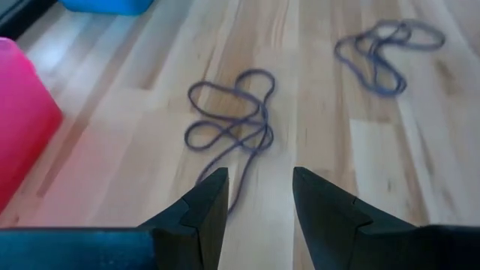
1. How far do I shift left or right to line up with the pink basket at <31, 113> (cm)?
left: 16.7
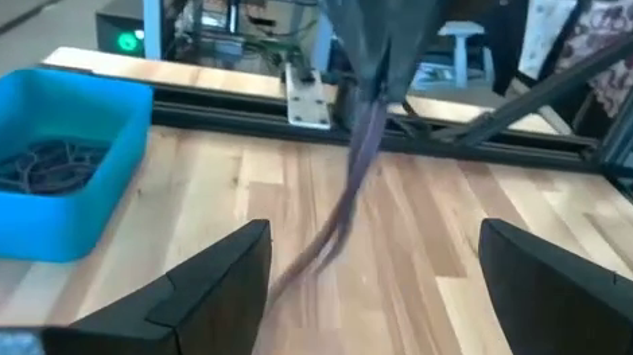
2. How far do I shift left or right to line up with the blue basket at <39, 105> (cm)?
left: 30.7
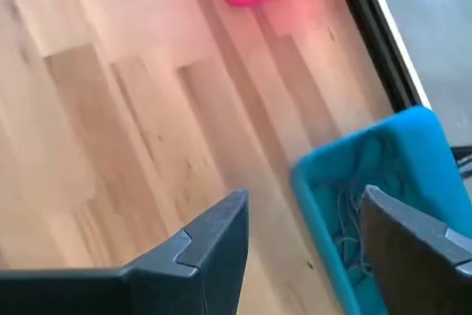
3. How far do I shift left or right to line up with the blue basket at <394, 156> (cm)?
right: 10.4
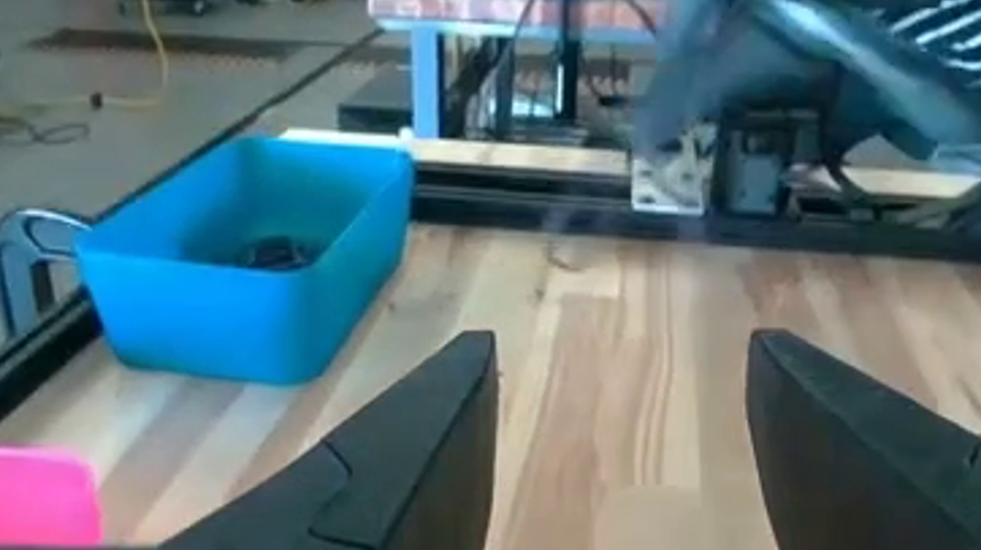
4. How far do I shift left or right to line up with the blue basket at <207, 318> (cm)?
left: 17.6
